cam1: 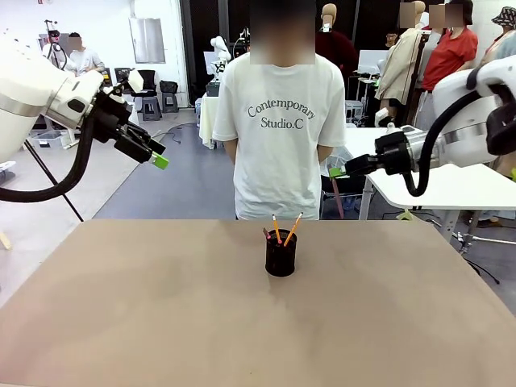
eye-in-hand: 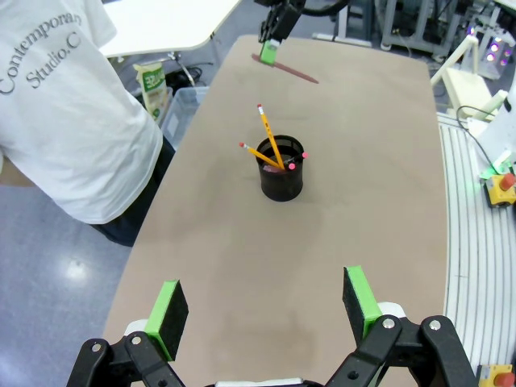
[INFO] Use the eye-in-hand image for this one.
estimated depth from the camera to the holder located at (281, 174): 47.9 cm
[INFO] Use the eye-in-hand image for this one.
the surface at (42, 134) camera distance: 45.4 cm
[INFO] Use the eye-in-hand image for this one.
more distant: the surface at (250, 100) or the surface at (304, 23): The surface at (304, 23)
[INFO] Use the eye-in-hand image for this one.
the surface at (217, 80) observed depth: 74.8 cm
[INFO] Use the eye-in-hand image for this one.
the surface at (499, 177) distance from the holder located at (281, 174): 64.3 cm
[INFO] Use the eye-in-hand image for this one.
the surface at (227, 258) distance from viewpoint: 52.0 cm
